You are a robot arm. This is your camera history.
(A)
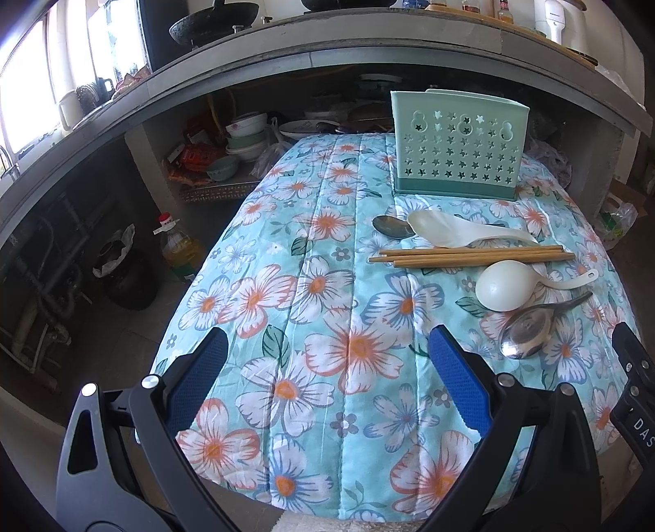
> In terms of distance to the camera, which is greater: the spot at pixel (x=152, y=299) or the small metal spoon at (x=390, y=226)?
The spot at pixel (x=152, y=299)
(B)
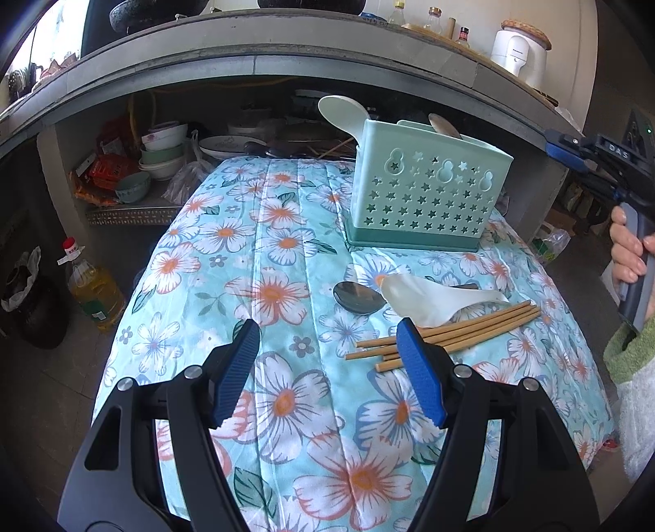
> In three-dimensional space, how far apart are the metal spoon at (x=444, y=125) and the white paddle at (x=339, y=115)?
13.3 cm
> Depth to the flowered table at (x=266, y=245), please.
25.4 cm
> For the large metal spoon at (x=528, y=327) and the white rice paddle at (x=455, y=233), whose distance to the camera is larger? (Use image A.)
The white rice paddle
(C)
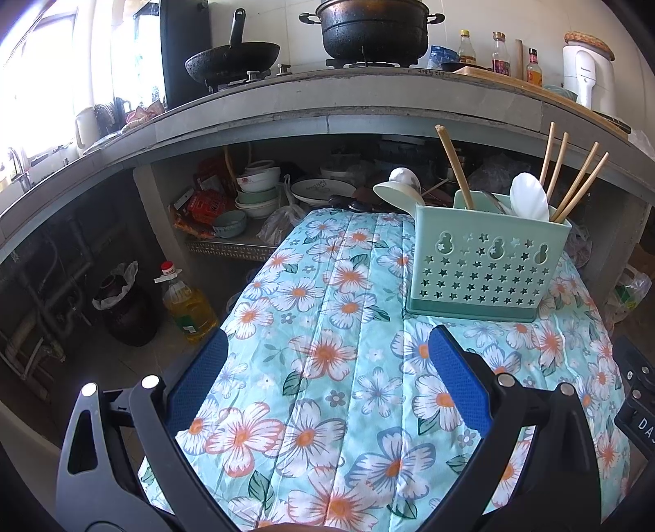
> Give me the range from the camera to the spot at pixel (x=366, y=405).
20.1 cm
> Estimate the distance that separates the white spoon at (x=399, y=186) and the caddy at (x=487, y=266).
12.8 cm
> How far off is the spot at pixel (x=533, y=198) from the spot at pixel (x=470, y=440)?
24.0 cm
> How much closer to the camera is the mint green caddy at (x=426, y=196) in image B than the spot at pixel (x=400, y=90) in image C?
4.9 cm
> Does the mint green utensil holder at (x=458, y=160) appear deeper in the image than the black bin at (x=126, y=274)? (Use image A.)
Nope
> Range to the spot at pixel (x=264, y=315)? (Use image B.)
19.1 cm
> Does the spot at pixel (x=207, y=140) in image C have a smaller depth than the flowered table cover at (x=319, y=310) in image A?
Nope
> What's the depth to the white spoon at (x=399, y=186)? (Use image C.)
22.5 cm
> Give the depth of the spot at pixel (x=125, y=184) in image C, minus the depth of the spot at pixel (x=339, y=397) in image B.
53.6 cm
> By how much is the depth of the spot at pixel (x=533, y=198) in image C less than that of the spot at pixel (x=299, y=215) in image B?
11.8 cm
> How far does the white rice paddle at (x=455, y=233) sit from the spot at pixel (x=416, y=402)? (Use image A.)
18.7 cm
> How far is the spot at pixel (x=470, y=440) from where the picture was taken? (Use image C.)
15.2 cm
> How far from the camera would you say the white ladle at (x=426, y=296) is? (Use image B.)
23.3 cm
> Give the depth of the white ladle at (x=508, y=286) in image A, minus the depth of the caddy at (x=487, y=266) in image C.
-5.5 cm
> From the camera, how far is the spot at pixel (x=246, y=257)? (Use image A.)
26.3 cm
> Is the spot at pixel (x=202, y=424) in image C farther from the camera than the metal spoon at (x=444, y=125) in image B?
Nope
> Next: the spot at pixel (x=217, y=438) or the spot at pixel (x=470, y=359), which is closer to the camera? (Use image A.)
The spot at pixel (x=470, y=359)
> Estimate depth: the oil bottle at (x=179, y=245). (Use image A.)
77.2 cm
